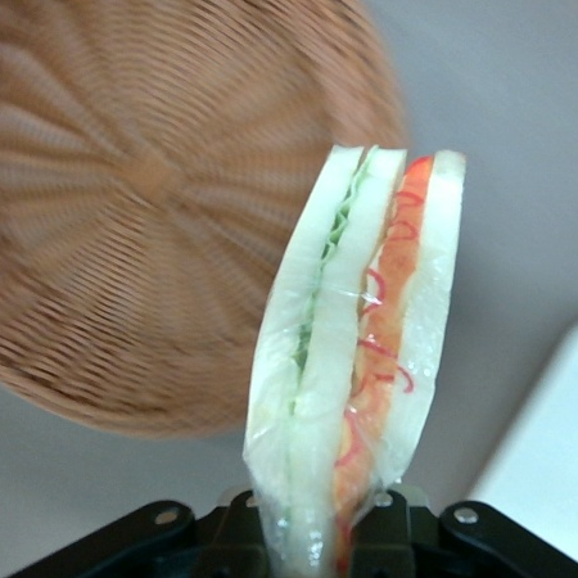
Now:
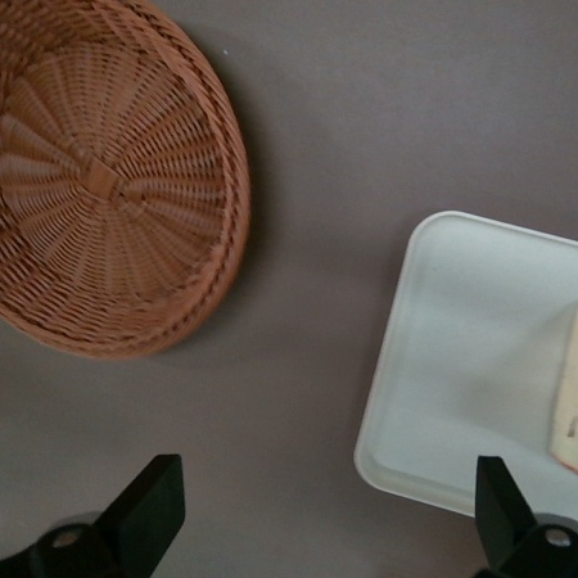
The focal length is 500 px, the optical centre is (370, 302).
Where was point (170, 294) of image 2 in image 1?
[221, 352]
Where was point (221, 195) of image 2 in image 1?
hidden
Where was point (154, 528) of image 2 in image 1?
on the gripper
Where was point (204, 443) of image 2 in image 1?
hidden
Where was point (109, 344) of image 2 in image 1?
[124, 414]
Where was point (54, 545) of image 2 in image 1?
on the gripper
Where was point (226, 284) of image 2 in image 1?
hidden
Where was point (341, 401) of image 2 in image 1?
hidden
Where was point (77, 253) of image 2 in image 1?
[90, 268]
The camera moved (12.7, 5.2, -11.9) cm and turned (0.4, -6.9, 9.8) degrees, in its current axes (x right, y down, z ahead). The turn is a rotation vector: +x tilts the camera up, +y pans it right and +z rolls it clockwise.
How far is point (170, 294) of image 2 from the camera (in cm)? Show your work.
Same point in image 1: (221, 352)
Lens distortion: small
With the camera's turn undone = (221, 352) rotated by (-0.4, 6.9, -9.8) degrees = (295, 373)
Disparity in x = 295 - 170 = 125 px
Pixels from centre = 295 - 370 = -75 px
Depth = (focal length * move right - pixels from centre * move ahead) / disparity = (500 * 12.7 - (-75) * (-11.9)) / 125 = (6350 - 892.5) / 125 = 5457.5 / 125 = 43.7 cm
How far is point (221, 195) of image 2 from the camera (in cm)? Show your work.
Same point in image 1: hidden, so can't triangulate
Depth by eye ≈ 41.0 cm
